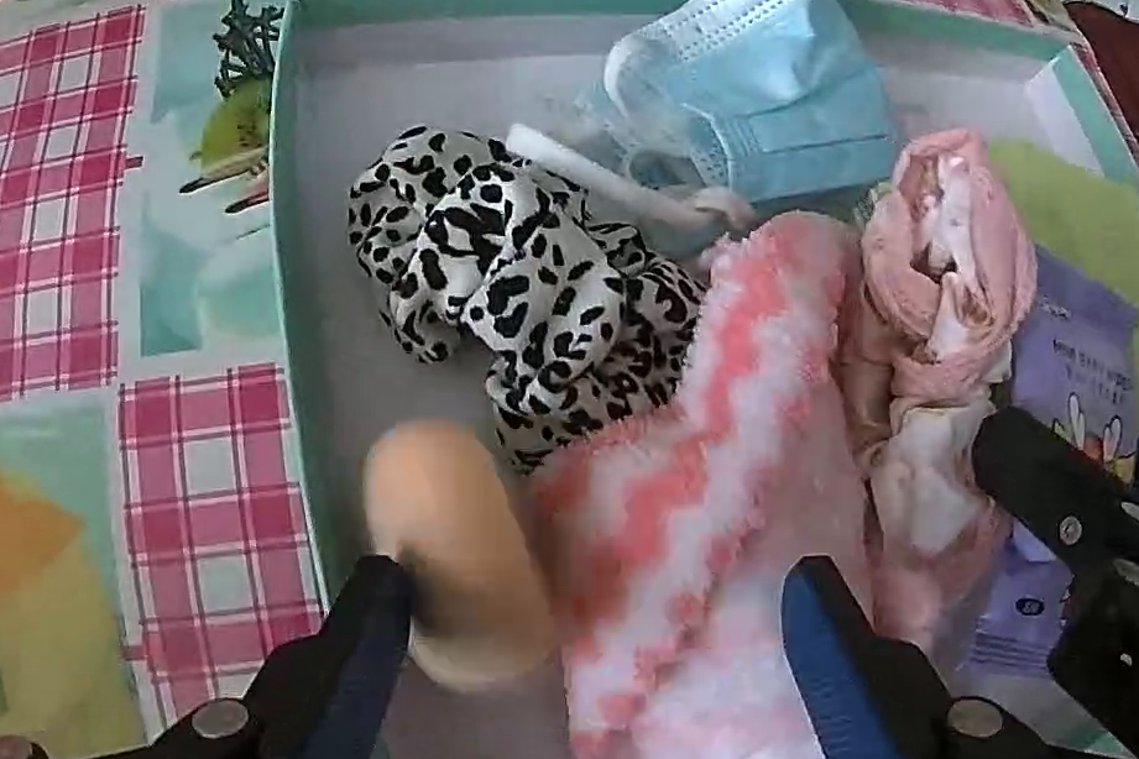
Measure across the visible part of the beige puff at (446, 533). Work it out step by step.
Real size ~ 4.7 cm
Edges: (404, 423), (504, 684)
Size in the image = sqrt((504 - 404)**2 + (684 - 423)**2) = 280 px
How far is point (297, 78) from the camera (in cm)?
18.0
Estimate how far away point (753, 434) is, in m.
0.126
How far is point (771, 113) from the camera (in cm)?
17.7
